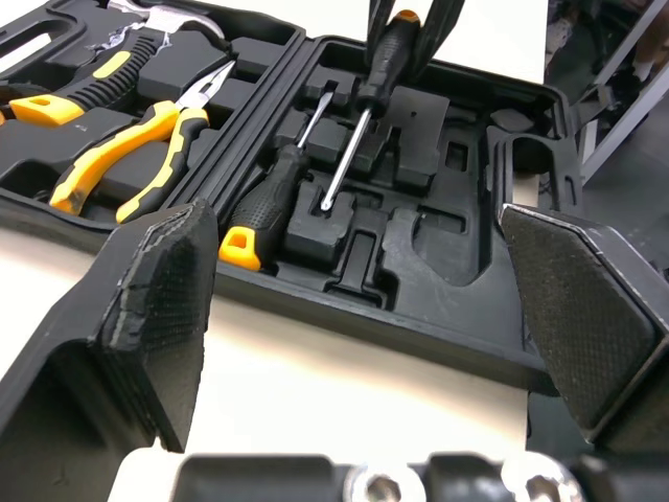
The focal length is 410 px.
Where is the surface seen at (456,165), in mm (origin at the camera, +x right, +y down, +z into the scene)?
(82, -55, 271)

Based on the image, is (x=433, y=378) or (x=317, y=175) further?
(x=317, y=175)

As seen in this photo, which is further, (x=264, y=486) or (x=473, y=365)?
(x=473, y=365)

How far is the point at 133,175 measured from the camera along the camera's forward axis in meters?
0.210

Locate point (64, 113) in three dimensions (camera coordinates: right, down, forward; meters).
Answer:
(-0.148, -0.075, 0.225)

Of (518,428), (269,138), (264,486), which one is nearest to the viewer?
(264,486)

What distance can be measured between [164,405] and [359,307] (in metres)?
0.122

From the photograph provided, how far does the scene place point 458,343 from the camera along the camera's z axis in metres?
0.174

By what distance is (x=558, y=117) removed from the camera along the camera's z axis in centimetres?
27.9

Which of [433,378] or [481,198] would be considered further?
[481,198]

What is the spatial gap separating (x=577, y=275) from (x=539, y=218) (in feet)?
0.057

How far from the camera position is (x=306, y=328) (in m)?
0.195

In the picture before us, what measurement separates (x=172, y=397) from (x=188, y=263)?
23 millimetres

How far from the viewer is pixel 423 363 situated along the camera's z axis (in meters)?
0.188

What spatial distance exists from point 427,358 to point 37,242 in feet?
0.667

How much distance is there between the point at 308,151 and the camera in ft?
0.803

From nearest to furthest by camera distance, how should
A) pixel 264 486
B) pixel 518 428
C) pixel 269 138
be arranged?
pixel 264 486, pixel 518 428, pixel 269 138

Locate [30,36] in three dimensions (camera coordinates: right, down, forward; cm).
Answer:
(-20.7, -14.7, 28.2)

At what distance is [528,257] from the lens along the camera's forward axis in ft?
0.289

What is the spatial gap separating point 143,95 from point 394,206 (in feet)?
0.565

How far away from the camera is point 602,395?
66 millimetres

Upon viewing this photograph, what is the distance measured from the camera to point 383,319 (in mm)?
177

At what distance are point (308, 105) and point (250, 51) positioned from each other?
0.192ft
